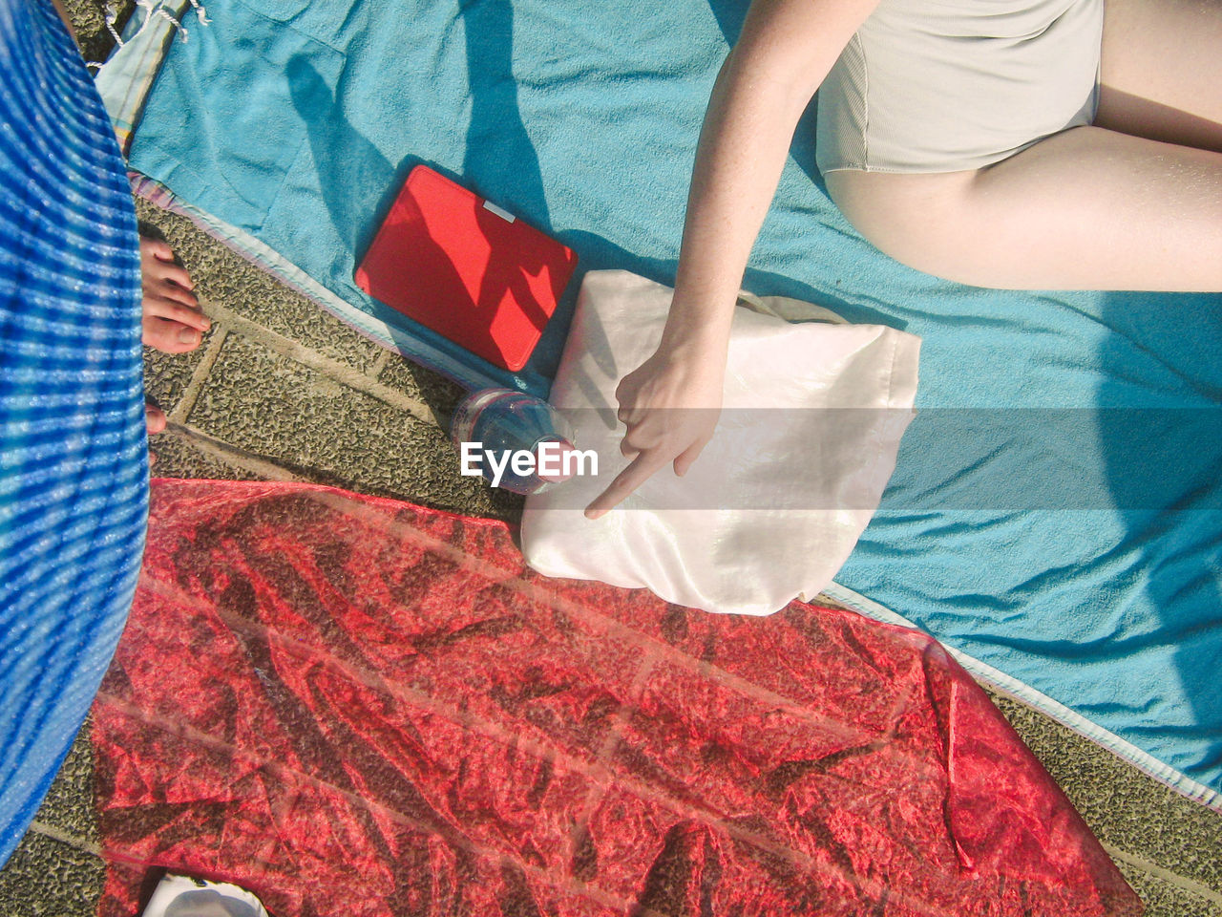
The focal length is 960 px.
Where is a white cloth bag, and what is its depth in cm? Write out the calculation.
Position in the image: (749, 465)
Endpoints: (522, 523), (915, 392)
Span in pixels = sqrt((915 - 522)**2 + (523 - 392)**2) = 414 px
Real span ~ 37.6 cm
Distance = focal length * real span / span in pixels = 960 * 37.6 / 414 = 87.2 cm
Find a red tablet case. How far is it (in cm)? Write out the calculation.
Position in the image: (466, 267)
Endpoints: (385, 222), (549, 317)
Span in pixels = sqrt((549 - 385)**2 + (317 - 222)**2) = 190 px
Real span ~ 17.3 cm
Distance = focal length * real span / span in pixels = 960 * 17.3 / 190 = 87.4 cm
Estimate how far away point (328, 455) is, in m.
0.883
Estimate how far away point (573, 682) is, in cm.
87.9
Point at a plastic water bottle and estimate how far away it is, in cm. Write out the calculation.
Position in the image: (511, 439)
Endpoints: (454, 413), (570, 472)
Span in pixels = sqrt((570 - 454)**2 + (472 - 413)**2) = 130 px
Real span ~ 11.7 cm
Distance = focal length * real span / span in pixels = 960 * 11.7 / 130 = 86.4 cm
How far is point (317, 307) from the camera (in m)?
0.888
